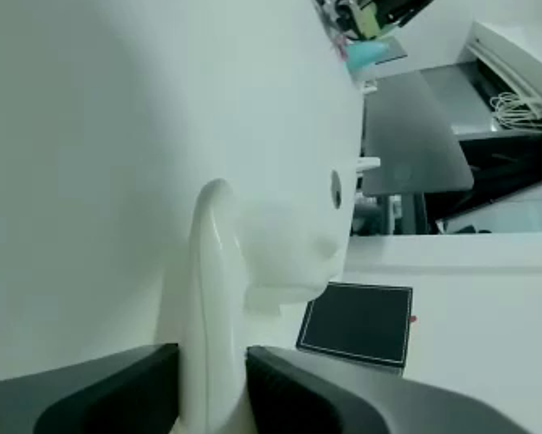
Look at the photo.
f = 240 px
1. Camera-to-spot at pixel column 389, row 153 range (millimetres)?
600 mm, roughly.
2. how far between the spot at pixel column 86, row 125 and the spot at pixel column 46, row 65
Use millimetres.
42 mm
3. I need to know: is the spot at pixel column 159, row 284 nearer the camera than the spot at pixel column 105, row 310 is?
No
